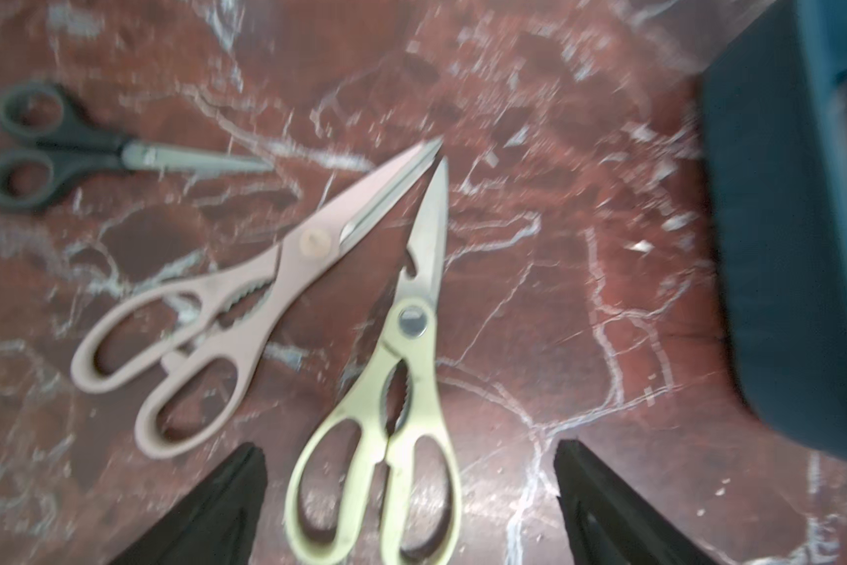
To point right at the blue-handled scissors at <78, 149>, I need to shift 16.9 centimetres to the left and 6.1 centimetres up.
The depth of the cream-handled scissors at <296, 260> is 17.0 centimetres.
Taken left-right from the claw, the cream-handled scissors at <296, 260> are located 5.8 centimetres to the left.
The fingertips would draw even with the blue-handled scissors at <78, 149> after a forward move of 11.4 centimetres.
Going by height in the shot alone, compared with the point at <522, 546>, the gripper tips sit higher.
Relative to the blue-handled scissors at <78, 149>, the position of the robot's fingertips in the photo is lower.
